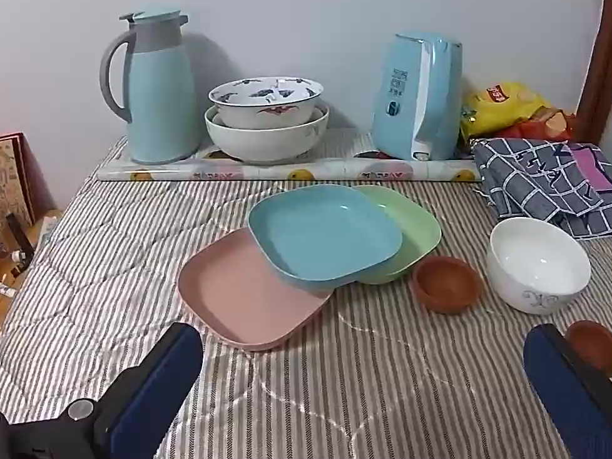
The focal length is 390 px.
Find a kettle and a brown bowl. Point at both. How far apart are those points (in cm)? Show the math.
Kettle: at (418, 99), depth ≈ 54.1 cm
Brown bowl: at (446, 283), depth ≈ 40.0 cm
Offset in the image plane ≈ 24.3 cm
Depth offset = 54.1 − 40.0 = 14.1 cm
Distance = √(offset in the image plane² + depth offset²) = √(24.3² + 14.1²) = 28.1 cm
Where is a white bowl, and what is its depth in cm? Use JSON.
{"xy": [538, 264], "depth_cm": 41.5}
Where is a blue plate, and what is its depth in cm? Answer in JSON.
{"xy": [324, 236], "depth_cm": 40.4}
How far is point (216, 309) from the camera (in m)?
0.350
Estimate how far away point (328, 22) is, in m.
0.596
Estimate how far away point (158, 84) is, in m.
0.484
